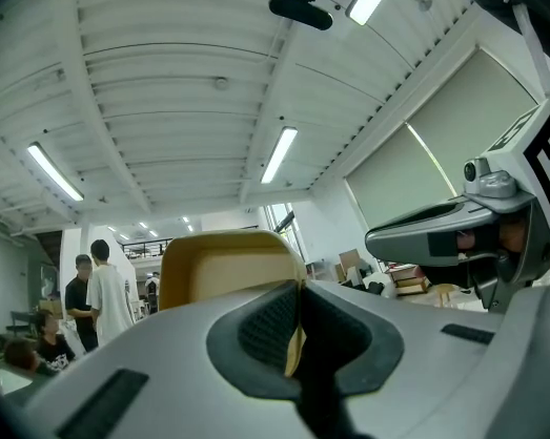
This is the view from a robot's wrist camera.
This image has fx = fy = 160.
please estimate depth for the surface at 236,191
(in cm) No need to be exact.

359

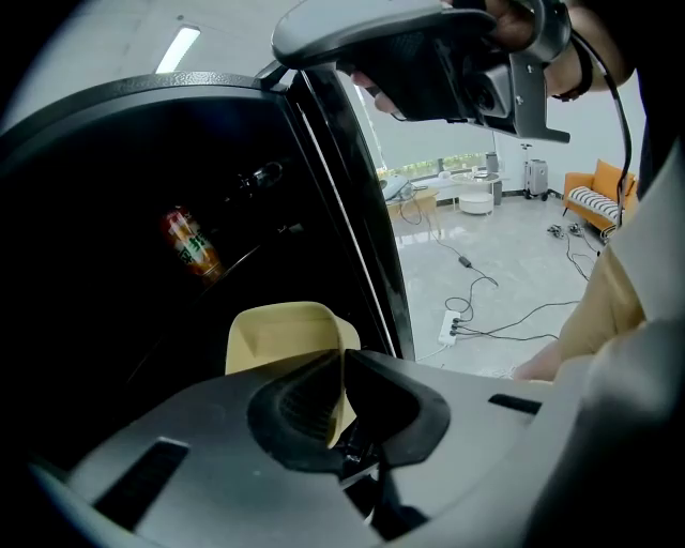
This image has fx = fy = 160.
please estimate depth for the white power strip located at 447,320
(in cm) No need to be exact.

96

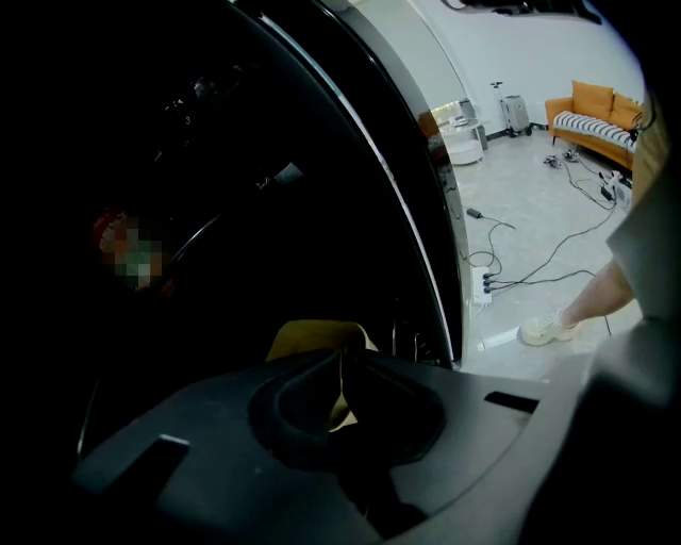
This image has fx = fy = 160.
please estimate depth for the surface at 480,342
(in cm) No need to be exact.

63

